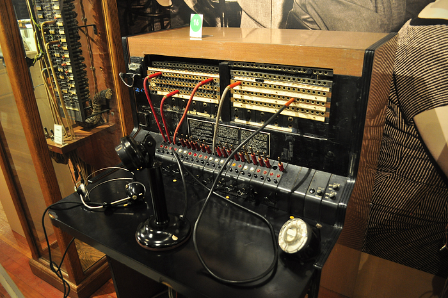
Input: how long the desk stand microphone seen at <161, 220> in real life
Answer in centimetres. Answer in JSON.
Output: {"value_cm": 29.4}
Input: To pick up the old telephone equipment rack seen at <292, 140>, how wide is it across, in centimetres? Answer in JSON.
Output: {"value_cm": 62.4}
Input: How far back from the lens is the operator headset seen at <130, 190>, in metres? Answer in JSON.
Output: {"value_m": 1.221}
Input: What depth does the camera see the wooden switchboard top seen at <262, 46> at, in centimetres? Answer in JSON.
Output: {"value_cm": 109.0}
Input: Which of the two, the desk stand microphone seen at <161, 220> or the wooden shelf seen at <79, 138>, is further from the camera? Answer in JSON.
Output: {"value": "wooden shelf"}
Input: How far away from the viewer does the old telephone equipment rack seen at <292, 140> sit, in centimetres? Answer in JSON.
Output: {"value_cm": 114.7}
